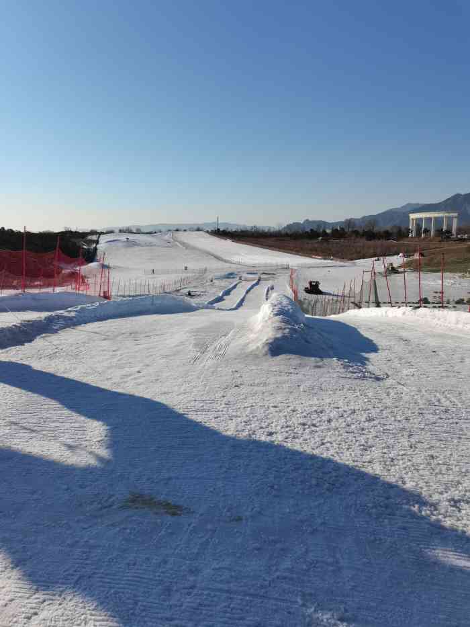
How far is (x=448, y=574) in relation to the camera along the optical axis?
110 inches

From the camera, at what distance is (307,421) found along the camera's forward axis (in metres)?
4.84

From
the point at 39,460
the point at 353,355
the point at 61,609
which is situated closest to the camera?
the point at 61,609

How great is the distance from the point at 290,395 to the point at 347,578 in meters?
2.94

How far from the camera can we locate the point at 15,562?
9.25 feet

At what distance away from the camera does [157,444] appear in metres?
4.37

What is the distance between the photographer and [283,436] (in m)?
4.48

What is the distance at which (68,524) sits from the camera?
319 cm

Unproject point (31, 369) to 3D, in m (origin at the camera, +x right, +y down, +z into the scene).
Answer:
(-3.12, 0.86, 6.99)

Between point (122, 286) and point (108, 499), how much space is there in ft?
102

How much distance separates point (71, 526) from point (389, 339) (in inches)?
287

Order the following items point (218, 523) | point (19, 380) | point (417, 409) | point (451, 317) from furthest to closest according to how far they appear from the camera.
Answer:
point (451, 317) > point (19, 380) > point (417, 409) > point (218, 523)

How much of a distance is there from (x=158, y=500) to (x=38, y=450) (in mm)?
1503

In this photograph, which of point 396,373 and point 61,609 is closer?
point 61,609

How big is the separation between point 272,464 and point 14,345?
654 centimetres

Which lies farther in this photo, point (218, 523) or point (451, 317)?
point (451, 317)

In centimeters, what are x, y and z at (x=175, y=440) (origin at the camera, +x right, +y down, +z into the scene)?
(-58, 124, 445)

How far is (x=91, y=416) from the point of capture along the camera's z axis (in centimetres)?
511

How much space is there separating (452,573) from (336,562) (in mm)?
709

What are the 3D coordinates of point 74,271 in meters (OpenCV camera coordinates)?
(-9.42, -2.45, 26.73)

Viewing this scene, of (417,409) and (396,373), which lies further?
(396,373)

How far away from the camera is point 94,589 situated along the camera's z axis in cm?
261

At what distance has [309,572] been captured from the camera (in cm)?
275
